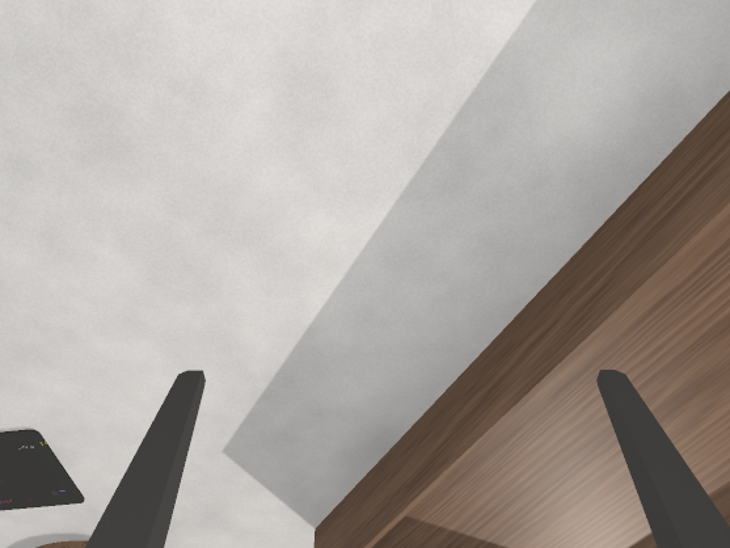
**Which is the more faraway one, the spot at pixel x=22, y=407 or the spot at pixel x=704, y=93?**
the spot at pixel x=22, y=407

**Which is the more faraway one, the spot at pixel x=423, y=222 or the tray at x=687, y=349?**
the tray at x=687, y=349

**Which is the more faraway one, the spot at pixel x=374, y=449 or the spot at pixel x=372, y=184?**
the spot at pixel x=374, y=449

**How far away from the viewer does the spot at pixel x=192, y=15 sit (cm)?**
roughly 15.6 cm

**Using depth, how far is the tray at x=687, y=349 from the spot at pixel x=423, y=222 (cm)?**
roughly 12.1 cm

